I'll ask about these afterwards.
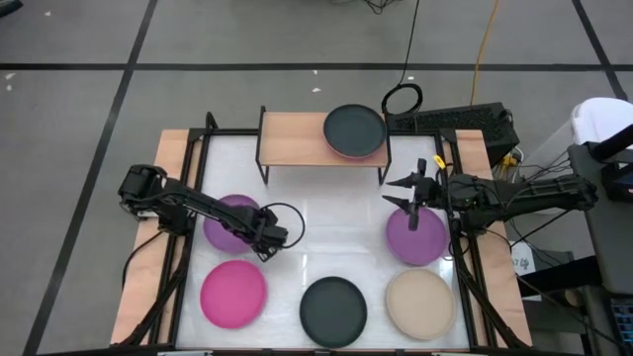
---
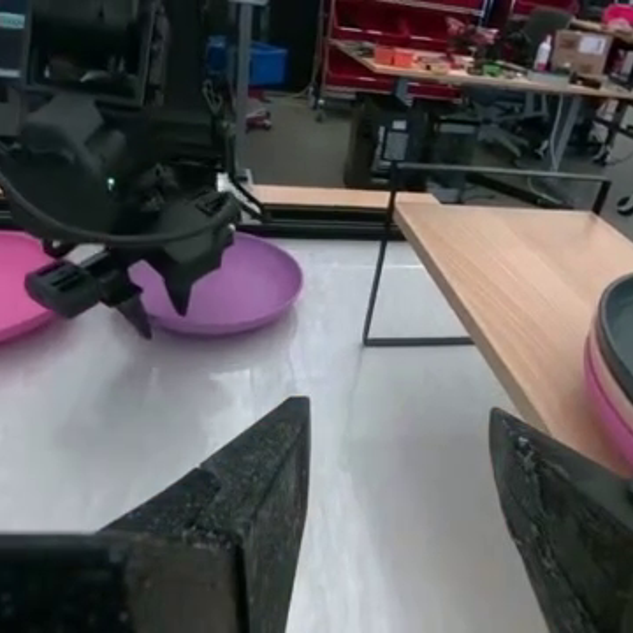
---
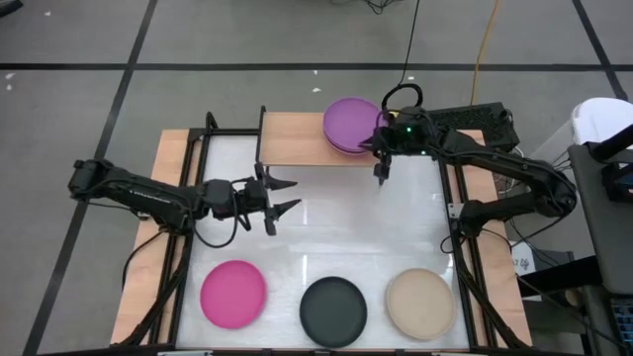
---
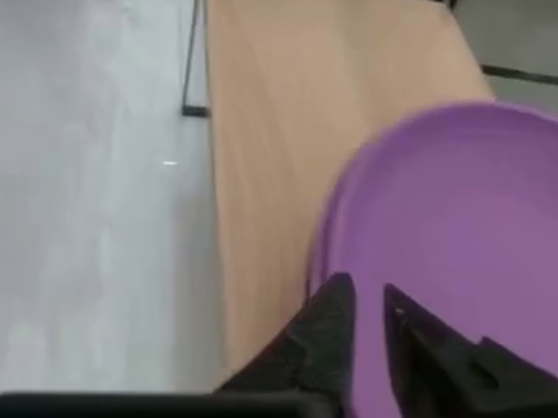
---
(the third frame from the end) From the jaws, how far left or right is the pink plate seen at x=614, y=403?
right 4.2 inches
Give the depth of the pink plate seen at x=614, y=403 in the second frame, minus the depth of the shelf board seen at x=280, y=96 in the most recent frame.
-1.6 inches
